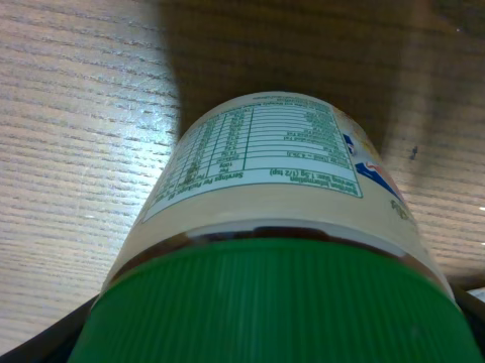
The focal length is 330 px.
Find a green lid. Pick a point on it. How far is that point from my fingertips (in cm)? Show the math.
Where the fingertips would meet: at (265, 300), depth ≈ 9.5 cm
Green lid: at (261, 300), depth ≈ 4.7 cm
Ahead = object depth - fingertip depth = 4.7 - 9.5 = -4.8 cm
Right of the fingertips ≈ 0.0 cm
Down from the fingertips ≈ -1.8 cm
Total distance = sqrt(ahead^2 + right^2 + down^2) = sqrt((-4.8)^2 + 0.0^2 + (-1.8)^2) = 5.1 cm
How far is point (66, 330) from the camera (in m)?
0.065
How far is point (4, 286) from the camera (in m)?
0.150
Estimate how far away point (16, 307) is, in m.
0.158
